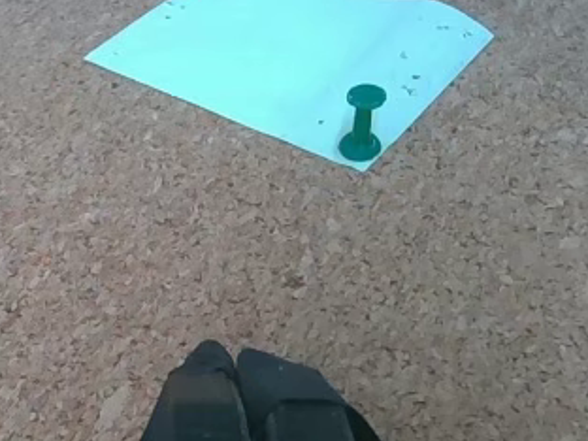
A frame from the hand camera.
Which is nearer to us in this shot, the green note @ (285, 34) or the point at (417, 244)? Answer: point at (417, 244)
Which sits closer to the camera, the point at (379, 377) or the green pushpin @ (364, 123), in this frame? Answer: point at (379, 377)
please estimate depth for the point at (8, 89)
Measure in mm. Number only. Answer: 162
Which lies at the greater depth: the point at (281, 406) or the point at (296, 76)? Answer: point at (296, 76)
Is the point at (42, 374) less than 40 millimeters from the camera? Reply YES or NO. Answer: NO
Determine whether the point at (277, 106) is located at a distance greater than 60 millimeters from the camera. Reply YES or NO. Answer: YES
